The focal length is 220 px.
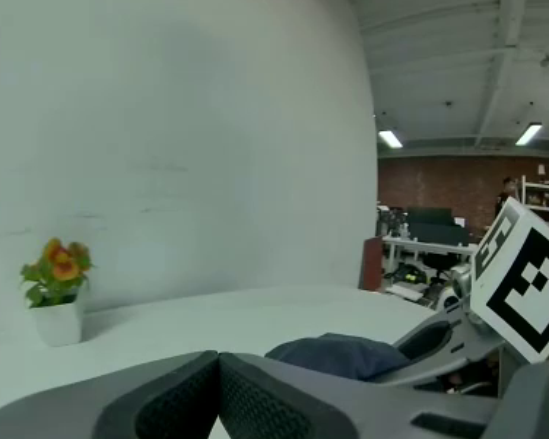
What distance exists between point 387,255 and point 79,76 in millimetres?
3916

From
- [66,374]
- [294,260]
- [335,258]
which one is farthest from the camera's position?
[335,258]

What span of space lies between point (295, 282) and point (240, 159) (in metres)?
0.470

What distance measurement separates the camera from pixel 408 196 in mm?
4655

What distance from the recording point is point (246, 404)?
7.0 centimetres

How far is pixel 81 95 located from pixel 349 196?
3.685 feet

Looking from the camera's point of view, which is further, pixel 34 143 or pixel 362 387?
pixel 34 143

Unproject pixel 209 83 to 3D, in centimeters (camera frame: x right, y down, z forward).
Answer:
(-14.0, -33.3, 47.9)

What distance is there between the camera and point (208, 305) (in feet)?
1.245

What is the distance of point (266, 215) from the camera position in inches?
25.24

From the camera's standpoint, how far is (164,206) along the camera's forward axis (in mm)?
402

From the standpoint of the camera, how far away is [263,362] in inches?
3.57

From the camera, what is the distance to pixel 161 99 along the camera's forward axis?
0.388 metres

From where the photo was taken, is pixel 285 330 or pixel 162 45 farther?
pixel 162 45

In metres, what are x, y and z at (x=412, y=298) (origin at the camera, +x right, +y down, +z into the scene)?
(0.817, 0.427, 1.187)

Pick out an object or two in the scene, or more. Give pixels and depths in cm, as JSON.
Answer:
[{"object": "cloth", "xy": [336, 355], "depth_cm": 17.6}]

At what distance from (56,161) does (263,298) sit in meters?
0.462

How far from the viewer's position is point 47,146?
0.231 meters
